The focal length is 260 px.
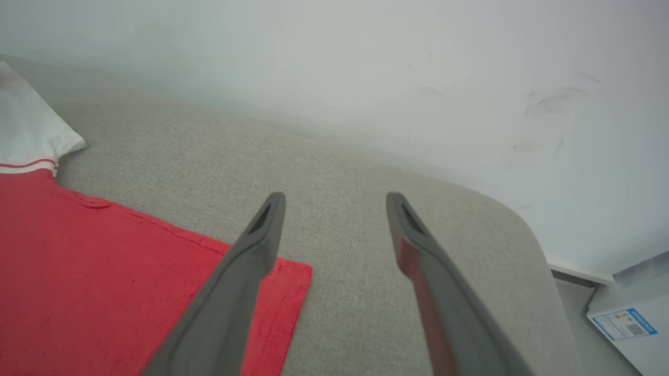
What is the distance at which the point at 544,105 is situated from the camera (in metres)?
0.406

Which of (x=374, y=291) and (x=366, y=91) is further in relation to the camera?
(x=366, y=91)

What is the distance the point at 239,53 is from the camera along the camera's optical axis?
1.503 feet

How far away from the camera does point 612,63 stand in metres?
0.342

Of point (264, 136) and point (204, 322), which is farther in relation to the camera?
point (264, 136)

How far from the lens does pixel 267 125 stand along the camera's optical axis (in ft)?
1.822

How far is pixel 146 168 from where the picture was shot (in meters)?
0.286

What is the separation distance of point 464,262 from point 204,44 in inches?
21.60

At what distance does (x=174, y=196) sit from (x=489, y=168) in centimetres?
54.3

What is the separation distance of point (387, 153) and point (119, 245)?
45.7 cm

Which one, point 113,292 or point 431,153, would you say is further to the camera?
point 431,153

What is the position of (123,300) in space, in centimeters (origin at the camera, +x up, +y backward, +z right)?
(-9.2, -19.7, -16.8)

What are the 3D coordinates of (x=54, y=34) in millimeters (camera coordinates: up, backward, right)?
(328, -513, -605)

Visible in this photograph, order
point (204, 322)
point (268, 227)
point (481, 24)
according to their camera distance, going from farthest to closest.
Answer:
1. point (481, 24)
2. point (268, 227)
3. point (204, 322)

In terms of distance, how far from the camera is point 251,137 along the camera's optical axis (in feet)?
1.213

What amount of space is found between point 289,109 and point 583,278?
35.91 inches

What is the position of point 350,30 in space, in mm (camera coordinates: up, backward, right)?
(243, -396, 27)

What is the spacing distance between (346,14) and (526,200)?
1.705 feet

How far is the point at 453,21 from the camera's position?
360mm

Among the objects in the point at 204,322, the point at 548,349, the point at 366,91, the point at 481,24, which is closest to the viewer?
the point at 204,322

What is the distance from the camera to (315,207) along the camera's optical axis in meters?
0.299

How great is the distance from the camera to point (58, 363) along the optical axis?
16.5 cm

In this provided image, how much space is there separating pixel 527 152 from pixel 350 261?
0.426 meters
